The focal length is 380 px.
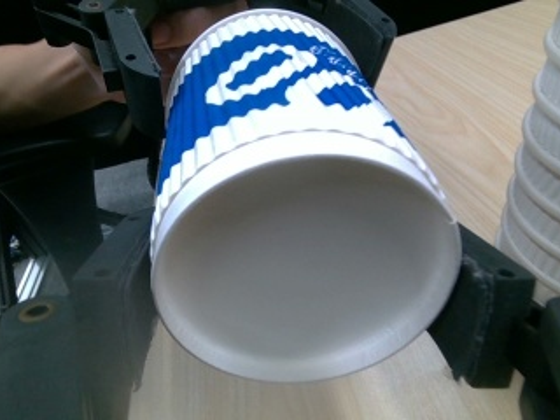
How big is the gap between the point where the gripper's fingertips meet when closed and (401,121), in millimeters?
257

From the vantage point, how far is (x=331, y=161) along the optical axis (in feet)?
0.20

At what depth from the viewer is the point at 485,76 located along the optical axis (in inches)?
14.15

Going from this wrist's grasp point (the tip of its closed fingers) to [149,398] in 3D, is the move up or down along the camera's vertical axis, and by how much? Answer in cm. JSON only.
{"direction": "down", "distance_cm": 8.4}

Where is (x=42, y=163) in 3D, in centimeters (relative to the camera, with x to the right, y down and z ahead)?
(-22.5, -4.4, 34.1)

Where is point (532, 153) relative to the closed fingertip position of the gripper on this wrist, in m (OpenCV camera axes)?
(0.085, -0.028, 0.022)

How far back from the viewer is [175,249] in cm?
6.7

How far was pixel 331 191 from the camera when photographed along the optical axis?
0.07 m

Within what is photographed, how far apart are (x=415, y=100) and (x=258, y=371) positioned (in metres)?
0.33

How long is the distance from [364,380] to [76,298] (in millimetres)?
145

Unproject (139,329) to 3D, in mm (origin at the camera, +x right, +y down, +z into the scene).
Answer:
(-27, 23, 71)

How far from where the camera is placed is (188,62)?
0.322 ft

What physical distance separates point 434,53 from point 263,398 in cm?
39.2

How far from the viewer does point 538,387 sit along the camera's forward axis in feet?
0.23

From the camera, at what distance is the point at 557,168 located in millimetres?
123

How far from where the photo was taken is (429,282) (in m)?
0.08

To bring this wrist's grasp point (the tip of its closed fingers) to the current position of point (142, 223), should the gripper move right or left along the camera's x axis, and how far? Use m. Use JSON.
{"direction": "left", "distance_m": 0.031}

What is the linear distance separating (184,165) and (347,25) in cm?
10.8

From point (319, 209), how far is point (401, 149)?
1.7 centimetres

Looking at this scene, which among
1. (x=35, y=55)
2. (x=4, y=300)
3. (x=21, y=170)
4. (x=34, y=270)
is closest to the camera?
(x=35, y=55)

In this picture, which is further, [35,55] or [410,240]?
[35,55]

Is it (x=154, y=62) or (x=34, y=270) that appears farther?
(x=34, y=270)

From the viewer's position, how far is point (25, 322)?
0.191 feet

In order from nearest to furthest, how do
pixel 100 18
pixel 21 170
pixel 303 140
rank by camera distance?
1. pixel 303 140
2. pixel 100 18
3. pixel 21 170

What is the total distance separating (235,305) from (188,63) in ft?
0.21

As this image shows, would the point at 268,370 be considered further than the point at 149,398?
No

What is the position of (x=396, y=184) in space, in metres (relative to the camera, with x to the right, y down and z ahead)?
(0.019, -0.004, 0.066)
